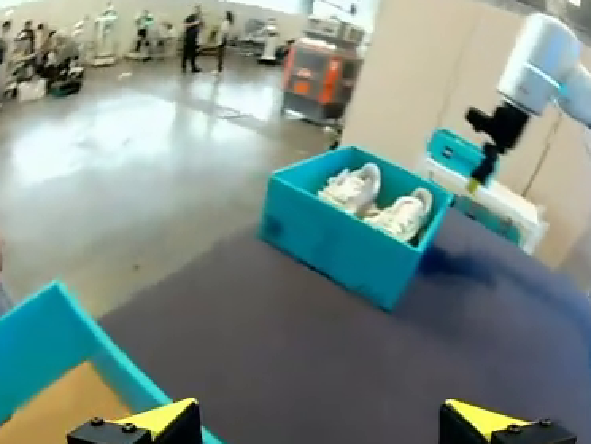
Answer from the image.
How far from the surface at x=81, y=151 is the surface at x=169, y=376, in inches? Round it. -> 122 inches
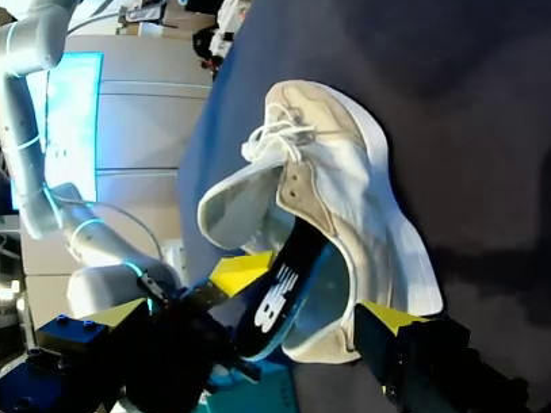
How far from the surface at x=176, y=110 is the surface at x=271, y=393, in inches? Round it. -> 99 inches
